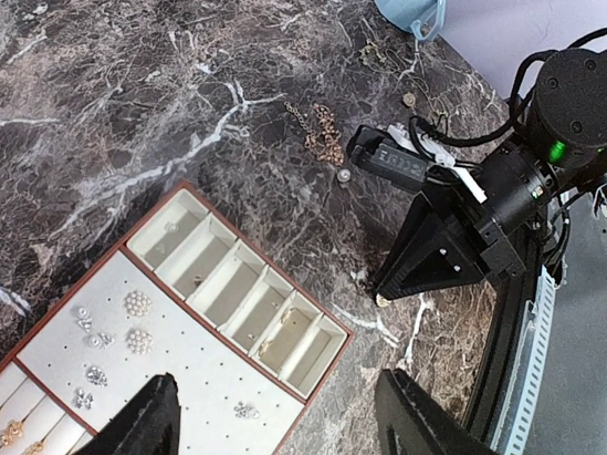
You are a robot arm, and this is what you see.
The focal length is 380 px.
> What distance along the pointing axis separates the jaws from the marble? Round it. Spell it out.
nine inches
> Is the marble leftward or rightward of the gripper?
left
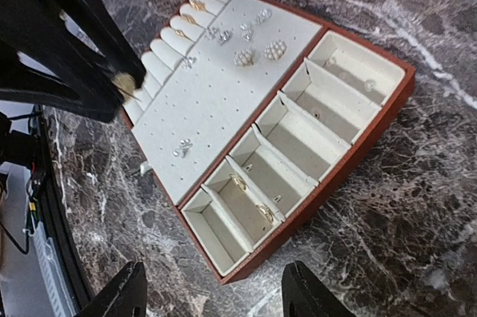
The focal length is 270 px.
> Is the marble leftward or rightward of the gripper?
right
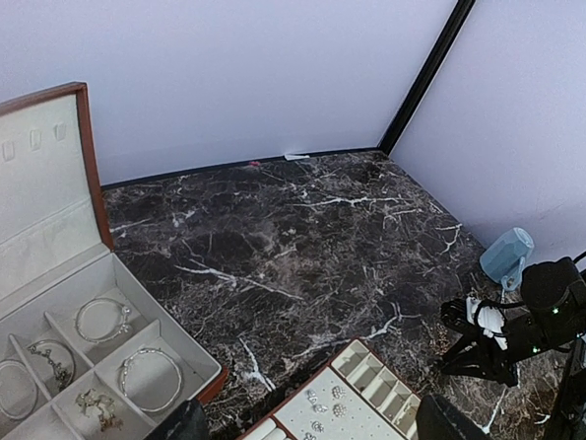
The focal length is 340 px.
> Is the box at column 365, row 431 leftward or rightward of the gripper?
right
